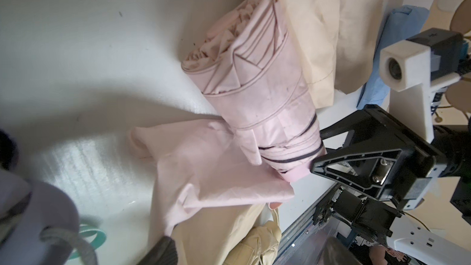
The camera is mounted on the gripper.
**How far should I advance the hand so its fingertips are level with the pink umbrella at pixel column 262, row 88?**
0.047 meters

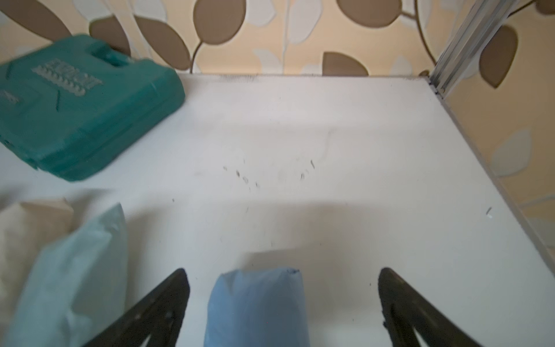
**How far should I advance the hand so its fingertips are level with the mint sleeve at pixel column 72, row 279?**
0.020 meters

